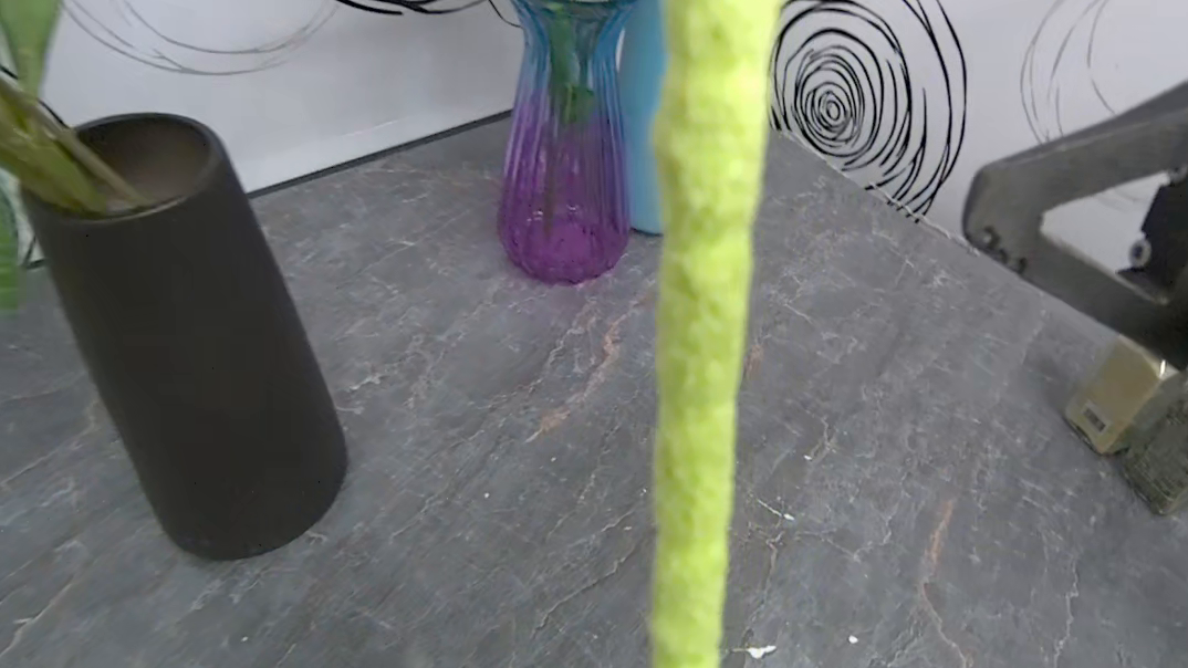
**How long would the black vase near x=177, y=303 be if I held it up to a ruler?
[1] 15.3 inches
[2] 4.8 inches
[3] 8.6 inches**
[3]

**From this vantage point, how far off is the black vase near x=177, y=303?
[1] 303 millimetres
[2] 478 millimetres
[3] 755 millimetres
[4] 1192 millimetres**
[1]

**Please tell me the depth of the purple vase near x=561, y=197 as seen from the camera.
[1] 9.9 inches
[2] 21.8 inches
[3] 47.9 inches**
[2]

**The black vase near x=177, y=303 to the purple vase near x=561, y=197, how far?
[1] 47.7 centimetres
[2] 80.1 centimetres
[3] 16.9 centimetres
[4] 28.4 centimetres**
[4]

